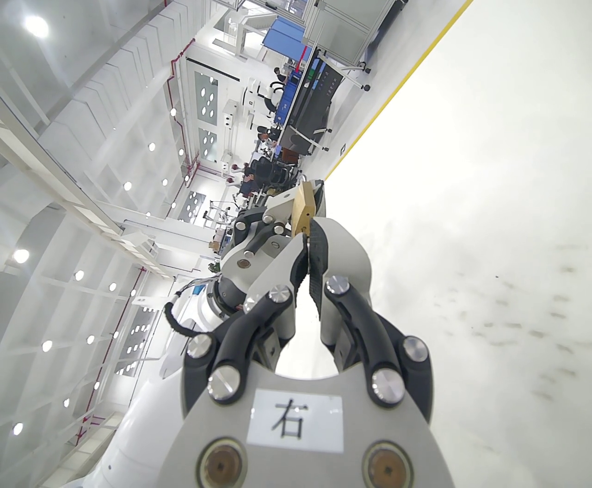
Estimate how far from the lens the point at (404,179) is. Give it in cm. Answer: 27.9
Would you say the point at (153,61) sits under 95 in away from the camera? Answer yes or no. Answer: No
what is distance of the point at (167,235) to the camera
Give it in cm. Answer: 510.0
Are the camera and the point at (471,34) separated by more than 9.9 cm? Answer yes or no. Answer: Yes
